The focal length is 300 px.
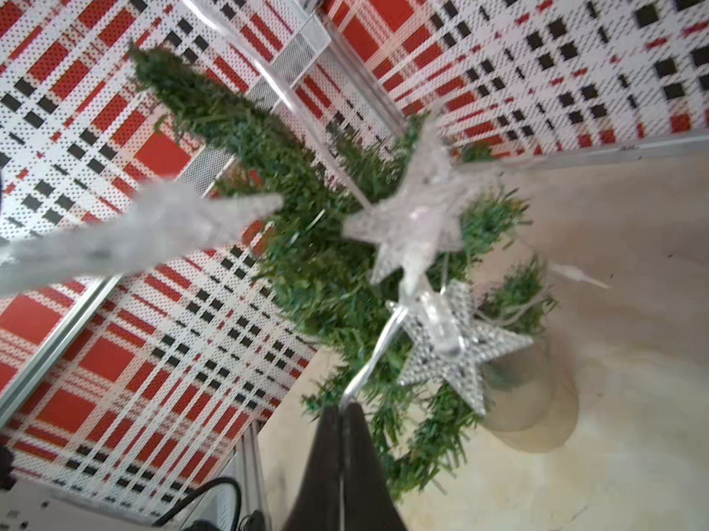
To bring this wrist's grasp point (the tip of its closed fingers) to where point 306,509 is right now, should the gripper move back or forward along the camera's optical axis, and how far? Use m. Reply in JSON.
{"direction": "back", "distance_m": 0.037}

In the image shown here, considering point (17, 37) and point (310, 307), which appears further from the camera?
point (17, 37)

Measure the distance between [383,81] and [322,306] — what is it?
25.34 inches

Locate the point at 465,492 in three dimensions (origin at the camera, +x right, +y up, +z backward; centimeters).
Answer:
(11.3, -22.0, -31.9)

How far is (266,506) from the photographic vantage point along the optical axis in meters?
0.507

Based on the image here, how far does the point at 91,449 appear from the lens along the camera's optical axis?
22.70 inches

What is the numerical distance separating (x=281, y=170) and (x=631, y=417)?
1.116 ft

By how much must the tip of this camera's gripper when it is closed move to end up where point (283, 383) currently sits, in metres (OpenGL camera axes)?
(-0.172, -0.222, -0.633)

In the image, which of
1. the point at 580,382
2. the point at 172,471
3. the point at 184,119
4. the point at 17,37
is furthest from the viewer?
the point at 172,471

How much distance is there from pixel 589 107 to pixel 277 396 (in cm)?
79.7

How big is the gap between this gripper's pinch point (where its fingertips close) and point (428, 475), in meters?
0.121

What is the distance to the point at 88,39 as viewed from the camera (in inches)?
18.69

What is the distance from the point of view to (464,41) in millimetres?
486

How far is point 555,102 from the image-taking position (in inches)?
19.06

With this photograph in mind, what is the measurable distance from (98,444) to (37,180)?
19.12 inches

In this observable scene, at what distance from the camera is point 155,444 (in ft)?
2.053

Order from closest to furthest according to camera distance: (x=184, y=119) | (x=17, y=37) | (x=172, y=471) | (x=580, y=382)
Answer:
(x=184, y=119) → (x=580, y=382) → (x=17, y=37) → (x=172, y=471)

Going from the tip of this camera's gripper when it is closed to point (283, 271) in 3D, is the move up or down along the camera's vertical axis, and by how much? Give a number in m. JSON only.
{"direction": "up", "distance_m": 0.047}

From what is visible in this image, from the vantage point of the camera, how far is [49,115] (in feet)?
1.541

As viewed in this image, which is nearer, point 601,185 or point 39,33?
point 601,185

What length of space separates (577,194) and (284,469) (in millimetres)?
625

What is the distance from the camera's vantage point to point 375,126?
722mm

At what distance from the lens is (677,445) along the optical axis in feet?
0.793

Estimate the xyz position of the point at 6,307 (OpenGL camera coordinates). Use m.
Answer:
(-0.610, -0.068, -0.487)

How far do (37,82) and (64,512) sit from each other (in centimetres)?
58.9

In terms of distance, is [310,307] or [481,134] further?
[481,134]

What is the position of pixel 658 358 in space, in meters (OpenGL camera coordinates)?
(0.266, -0.076, -0.278)
